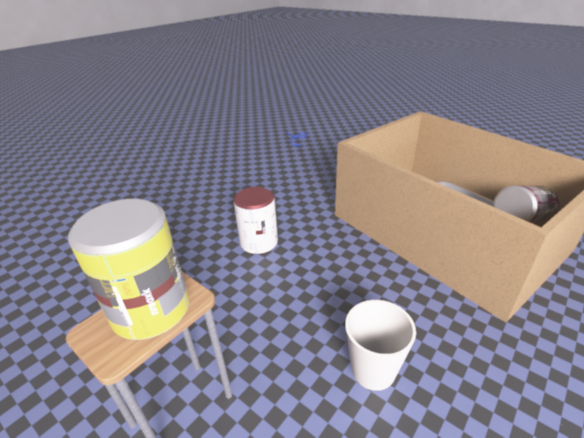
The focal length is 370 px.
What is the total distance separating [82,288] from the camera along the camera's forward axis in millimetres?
652

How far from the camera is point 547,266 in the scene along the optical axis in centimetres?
57.0

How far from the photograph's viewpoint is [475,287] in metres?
0.575

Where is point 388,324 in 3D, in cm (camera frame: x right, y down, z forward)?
(13.1, 14.1, 48.9)

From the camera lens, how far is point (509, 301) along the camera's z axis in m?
0.535

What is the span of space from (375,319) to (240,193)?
1.098ft

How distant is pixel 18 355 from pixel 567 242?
0.865 metres

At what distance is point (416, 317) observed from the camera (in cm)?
57.0

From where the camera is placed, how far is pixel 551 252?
21.03 inches

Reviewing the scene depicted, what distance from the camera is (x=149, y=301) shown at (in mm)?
316

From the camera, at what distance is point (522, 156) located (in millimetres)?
680

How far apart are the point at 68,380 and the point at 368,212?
0.548 meters

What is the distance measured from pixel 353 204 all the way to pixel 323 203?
0.114 metres

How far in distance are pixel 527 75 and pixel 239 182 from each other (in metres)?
1.506

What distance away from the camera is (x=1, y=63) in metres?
2.134

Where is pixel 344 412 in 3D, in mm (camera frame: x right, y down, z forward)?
(66, 241, 457)

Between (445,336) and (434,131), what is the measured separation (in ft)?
1.527

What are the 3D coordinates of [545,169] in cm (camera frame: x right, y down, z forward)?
(46.2, -8.9, 65.7)
